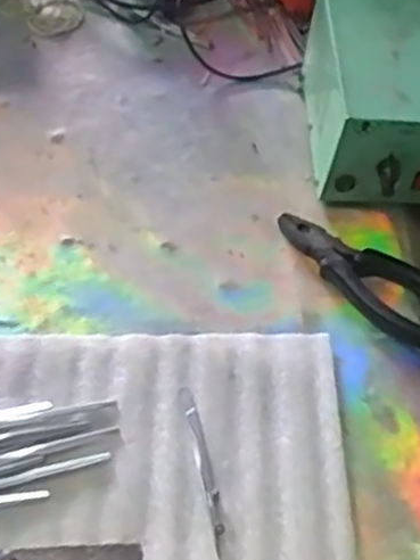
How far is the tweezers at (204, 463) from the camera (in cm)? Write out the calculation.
Edge pixels: (183, 388), (221, 553)
Physical size parallel to the image plane ≈ 10.3 cm
Size in pixels = sqrt((221 - 183)^2 + (553 - 388)^2) = 169 px
Focal length ≈ 800 px
Depth = focal length * physical size / size in pixels = 800 * 10.3 / 169 = 48.8 cm
